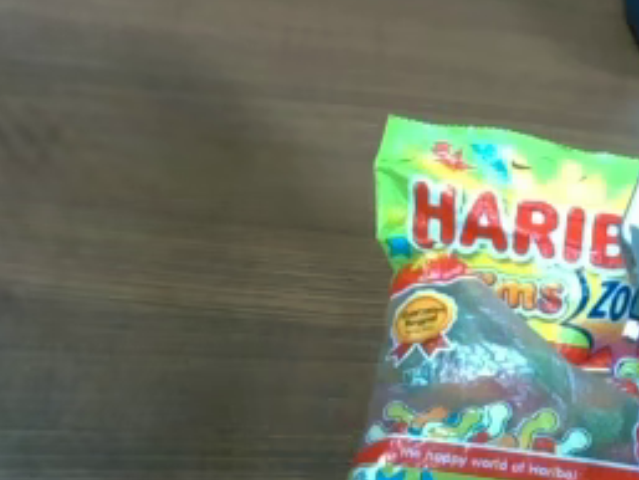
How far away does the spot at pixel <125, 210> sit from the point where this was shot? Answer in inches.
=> 13.1 in
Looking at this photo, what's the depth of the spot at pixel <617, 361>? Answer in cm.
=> 27.8 cm
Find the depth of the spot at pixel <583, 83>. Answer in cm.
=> 45.0 cm
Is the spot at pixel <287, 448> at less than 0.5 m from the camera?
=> yes
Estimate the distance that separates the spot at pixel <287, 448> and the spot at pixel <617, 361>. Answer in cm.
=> 12.1 cm
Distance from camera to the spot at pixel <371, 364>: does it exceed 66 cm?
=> no
